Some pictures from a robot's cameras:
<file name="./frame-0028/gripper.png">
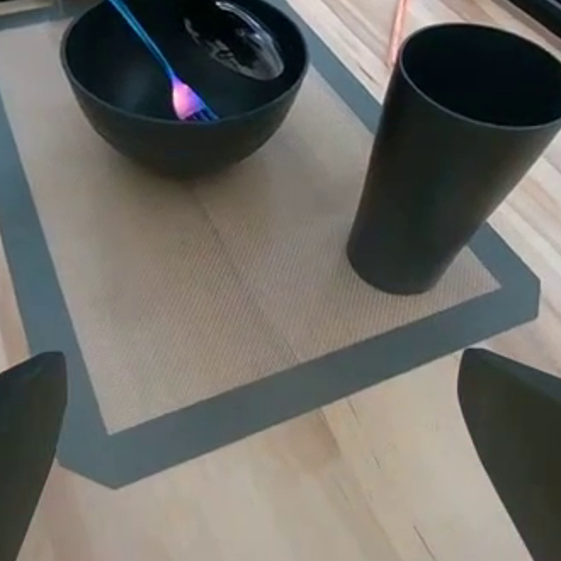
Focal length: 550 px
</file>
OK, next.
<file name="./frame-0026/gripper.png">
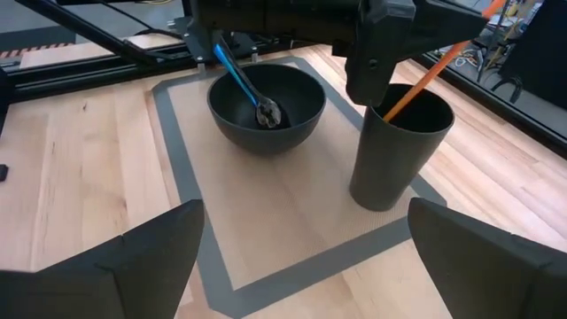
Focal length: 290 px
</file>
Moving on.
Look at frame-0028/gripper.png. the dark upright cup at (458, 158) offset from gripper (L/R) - 91 mm right
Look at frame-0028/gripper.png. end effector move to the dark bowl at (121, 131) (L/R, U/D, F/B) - 64 mm left / 25 mm up / 221 mm forward
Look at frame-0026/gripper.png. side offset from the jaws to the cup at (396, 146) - 90 mm right
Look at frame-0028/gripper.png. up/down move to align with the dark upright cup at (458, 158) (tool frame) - 22 mm up
